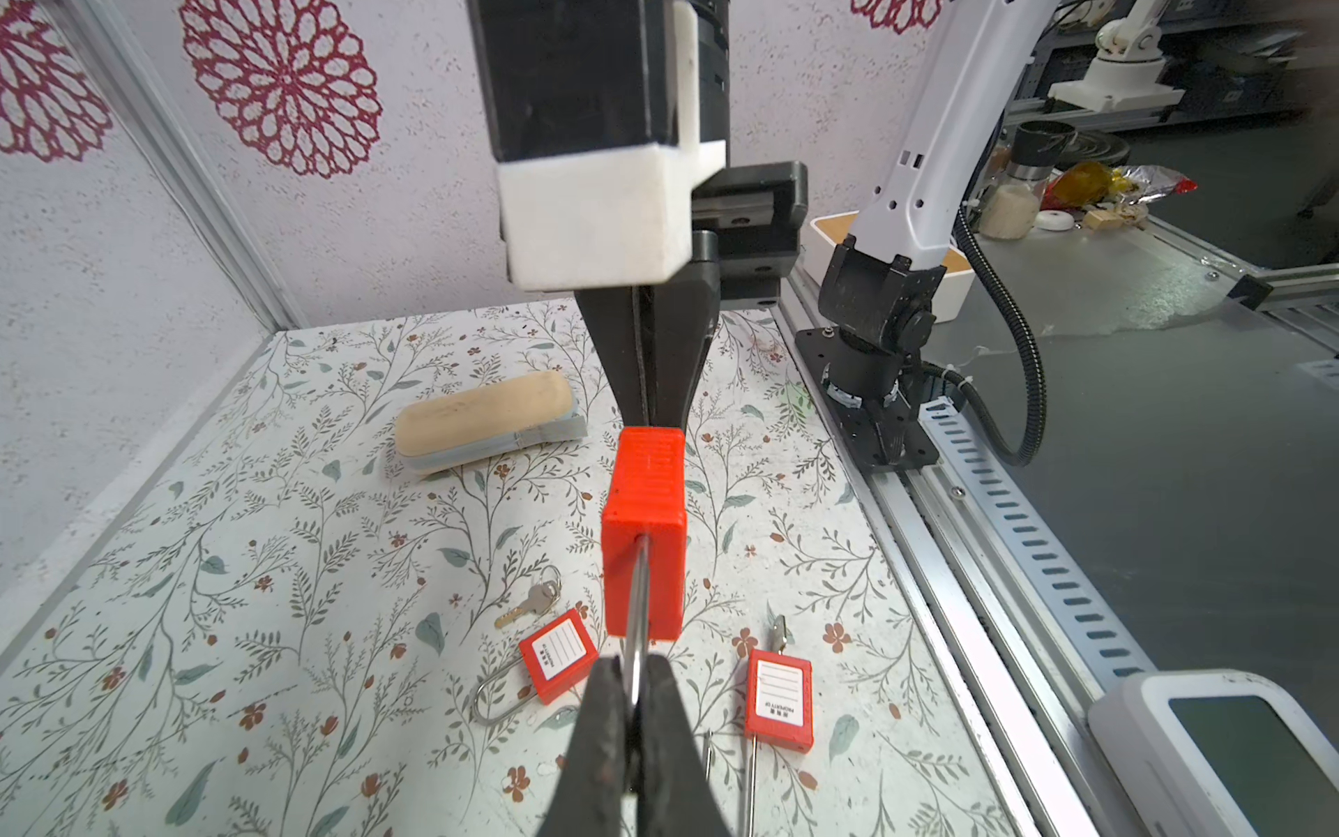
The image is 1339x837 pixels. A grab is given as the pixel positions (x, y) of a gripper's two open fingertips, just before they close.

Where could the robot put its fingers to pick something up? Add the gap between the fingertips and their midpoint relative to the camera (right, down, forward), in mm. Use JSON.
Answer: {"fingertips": [[729, 691], [826, 714]], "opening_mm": 59, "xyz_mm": [95, 173, 299]}

